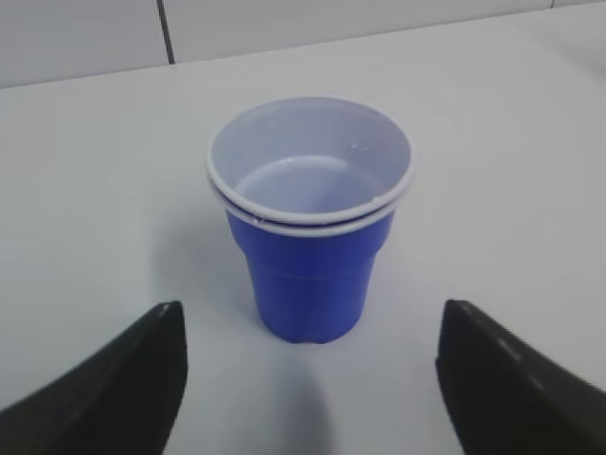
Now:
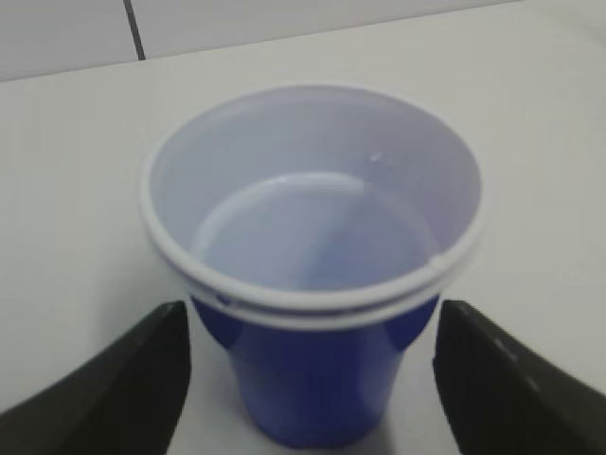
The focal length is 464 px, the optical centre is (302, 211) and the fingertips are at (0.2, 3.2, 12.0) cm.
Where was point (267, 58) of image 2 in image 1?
[277, 64]
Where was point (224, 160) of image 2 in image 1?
[253, 146]
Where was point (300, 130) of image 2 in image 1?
[304, 127]
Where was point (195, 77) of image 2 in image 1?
[217, 80]
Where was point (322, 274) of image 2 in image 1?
[314, 210]
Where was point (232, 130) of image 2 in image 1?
[259, 126]
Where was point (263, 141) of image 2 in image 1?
[279, 134]
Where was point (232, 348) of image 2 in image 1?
[255, 257]
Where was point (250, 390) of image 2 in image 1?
[264, 291]
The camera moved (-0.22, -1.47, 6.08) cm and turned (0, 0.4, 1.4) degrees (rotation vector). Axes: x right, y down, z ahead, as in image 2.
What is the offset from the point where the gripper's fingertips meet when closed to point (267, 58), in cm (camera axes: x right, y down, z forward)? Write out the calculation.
In image 1: (277, 64)
Lens distortion: small
Without the rotation = (277, 64) rotated by (0, -0.4, -1.4) degrees = (270, 65)
Parallax in y = 65 − 58 = 7 px, too small to triangulate
Depth ≈ 34.1 cm
Right of the camera = (x − centre x) × depth / focal length = (267 − 302) × 34.1 / 464 = -2.6 cm
Down from the camera = (y − centre y) × depth / focal length = (58 − 211) × 34.1 / 464 = -11.2 cm
From the fingertips = (right, down, depth) − fingertips = (-2.6, -11.2, 34.1) − (0.2, 3.2, 12.0) = (-2.8, -14.4, 22.1) cm
Would the fingertips close on that exact spot? no
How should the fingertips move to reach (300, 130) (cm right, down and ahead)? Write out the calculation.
In image 1: (304, 127)
Lens distortion: small
Without the rotation = (304, 127) rotated by (0, -0.4, -1.4) degrees = (299, 127)
Parallax in y = 127 − 130 = -3 px, too small to triangulate
Depth ≈ 12.9 cm
Right of the camera = (x − centre x) × depth / focal length = (300 − 302) × 12.9 / 464 = -0.1 cm
Down from the camera = (y − centre y) × depth / focal length = (130 − 211) × 12.9 / 464 = -2.3 cm
From the fingertips = (right, down, depth) − fingertips = (-0.1, -2.3, 12.9) − (0.2, 3.2, 12.0) = (-0.3, -5.5, 0.9) cm
Would the fingertips close on that exact spot? no
